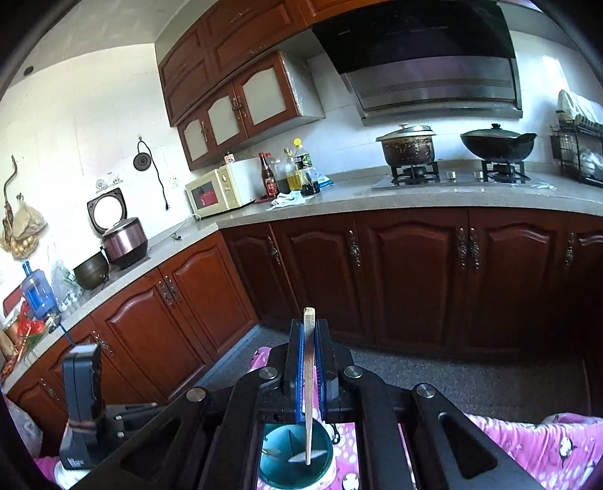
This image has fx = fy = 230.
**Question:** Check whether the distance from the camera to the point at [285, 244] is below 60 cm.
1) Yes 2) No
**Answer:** 2

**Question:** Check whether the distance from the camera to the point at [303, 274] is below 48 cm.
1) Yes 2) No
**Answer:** 2

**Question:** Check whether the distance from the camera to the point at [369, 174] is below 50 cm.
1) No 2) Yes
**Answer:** 1

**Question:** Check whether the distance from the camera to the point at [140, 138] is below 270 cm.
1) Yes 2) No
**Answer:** 1

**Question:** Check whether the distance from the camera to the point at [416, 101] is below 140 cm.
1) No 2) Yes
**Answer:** 2

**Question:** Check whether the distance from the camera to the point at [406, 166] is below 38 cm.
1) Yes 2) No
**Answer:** 2

